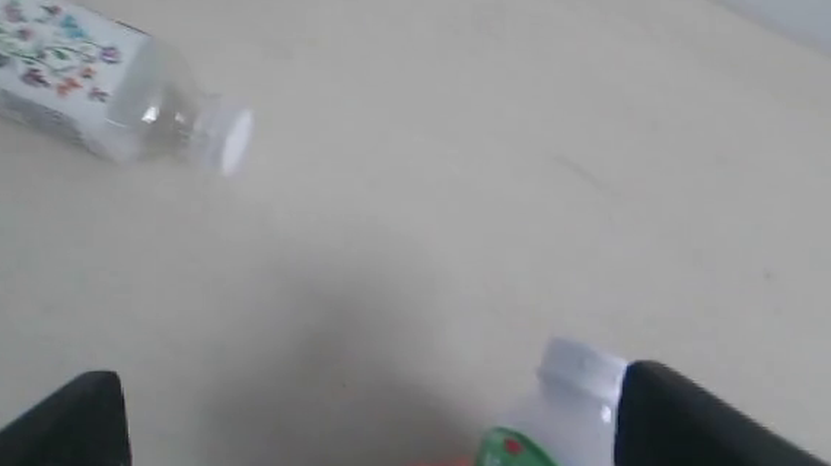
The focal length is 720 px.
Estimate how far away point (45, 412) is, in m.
0.09
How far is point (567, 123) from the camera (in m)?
0.42
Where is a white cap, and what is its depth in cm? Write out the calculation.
Pixel: (222, 134)
Endpoints: (207, 168), (234, 105)
Apparent size = √((234 - 207)² + (168 - 105)²) = 69 px
True size ≈ 3.5 cm
Distance = focal length × true size / apparent size = 720 × 3.5 / 69 = 36.5 cm
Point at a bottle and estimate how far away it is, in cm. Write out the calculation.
Pixel: (5, 44)
Endpoints: (42, 129), (91, 11)
Apparent size = √((91 - 42)² + (129 - 11)²) = 128 px
True size ≈ 6.5 cm
Distance = focal length × true size / apparent size = 720 × 6.5 / 128 = 36.6 cm
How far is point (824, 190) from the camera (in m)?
0.42
